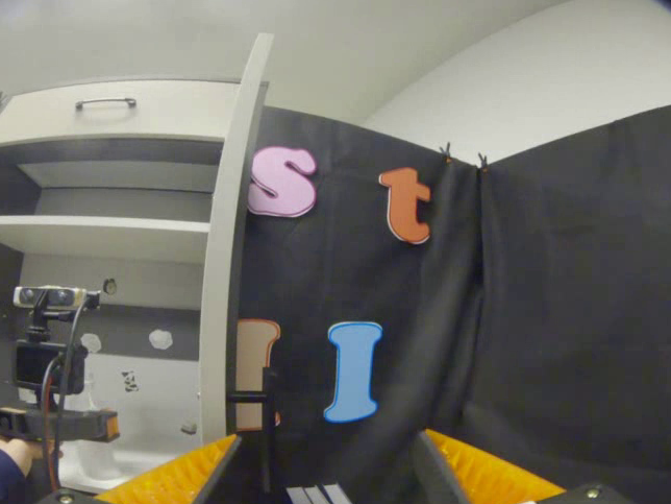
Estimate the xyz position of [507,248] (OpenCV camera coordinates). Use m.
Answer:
(0.486, -0.024, 0.859)

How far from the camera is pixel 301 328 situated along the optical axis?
0.730 meters

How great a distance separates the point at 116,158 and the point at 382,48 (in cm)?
188.8

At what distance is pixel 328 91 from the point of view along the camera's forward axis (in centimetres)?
215.1

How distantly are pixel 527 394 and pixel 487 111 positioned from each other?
4.317ft

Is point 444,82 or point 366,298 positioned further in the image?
point 444,82

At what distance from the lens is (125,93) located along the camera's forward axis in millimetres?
442

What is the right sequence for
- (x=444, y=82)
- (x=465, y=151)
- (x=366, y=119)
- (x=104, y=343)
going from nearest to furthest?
(x=104, y=343) < (x=465, y=151) < (x=444, y=82) < (x=366, y=119)

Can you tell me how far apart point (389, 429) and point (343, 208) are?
65.0cm

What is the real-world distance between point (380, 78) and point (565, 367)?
2.188 m

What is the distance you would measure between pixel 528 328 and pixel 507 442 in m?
0.330

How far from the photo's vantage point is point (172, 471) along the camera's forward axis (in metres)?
0.091

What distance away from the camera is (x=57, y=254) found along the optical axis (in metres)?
0.527

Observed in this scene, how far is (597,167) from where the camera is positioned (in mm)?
663

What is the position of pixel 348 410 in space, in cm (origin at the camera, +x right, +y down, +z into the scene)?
(3.3, 41.7, 69.8)

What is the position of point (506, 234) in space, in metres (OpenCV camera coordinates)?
(0.494, -0.073, 0.880)

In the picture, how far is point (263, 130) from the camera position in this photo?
88.9cm

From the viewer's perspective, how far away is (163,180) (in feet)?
2.003

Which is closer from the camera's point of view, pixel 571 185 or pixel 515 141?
pixel 571 185

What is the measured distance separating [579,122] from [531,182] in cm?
39.8

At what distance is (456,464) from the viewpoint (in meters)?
0.098

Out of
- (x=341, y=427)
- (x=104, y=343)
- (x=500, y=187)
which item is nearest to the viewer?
(x=104, y=343)

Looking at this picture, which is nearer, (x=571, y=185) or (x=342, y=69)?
(x=571, y=185)
